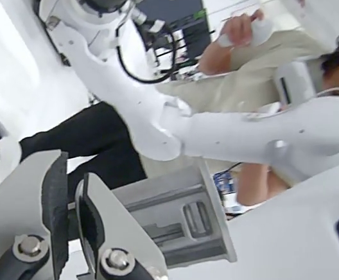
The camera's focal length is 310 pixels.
Q: Estimate the distance between the camera and point 237,89.
A: 82.9 centimetres or so.
Q: what is the distance from camera to point 317,153 minus the distance to point 14,236
A: Depth difference is 49.8 centimetres.
Q: Now determine: point 253,121 or point 307,246, which is farther from the camera?
A: Point 253,121 is further away.
Q: what is distance of point 48,159 to the camera
A: 11.5 centimetres from the camera.
Q: please estimate depth for point 51,77
A: 234.0 centimetres, roughly.
Q: Checking: how far is point 307,246 from point 253,121?
A: Roughly 26.4 centimetres in a straight line.
Q: Say how far point 14,236 is from point 48,159.
A: Approximately 3.7 centimetres.
